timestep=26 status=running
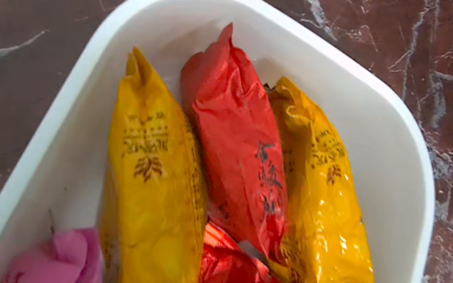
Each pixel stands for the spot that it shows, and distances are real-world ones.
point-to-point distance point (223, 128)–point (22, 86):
10.0 cm.
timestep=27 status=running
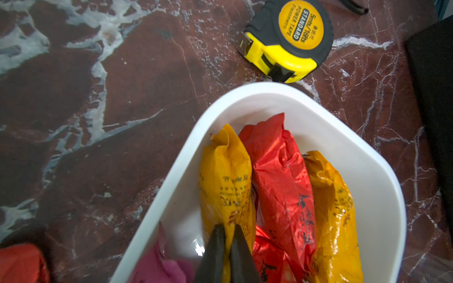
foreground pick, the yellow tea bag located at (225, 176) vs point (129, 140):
The yellow tea bag located at (225, 176).
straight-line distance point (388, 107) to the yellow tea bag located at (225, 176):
25.8 cm.
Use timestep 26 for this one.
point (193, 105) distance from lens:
16.6 cm.
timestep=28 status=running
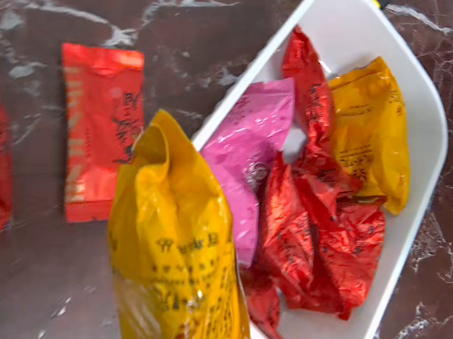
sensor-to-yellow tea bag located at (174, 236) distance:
8.3 cm.
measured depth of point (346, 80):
34.5 cm.
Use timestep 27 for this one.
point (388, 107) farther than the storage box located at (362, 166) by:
9.6 cm.
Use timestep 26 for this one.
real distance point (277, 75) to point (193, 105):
4.6 cm.
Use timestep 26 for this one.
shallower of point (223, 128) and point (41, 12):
Point (223, 128).
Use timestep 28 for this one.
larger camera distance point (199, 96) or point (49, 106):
Point (199, 96).
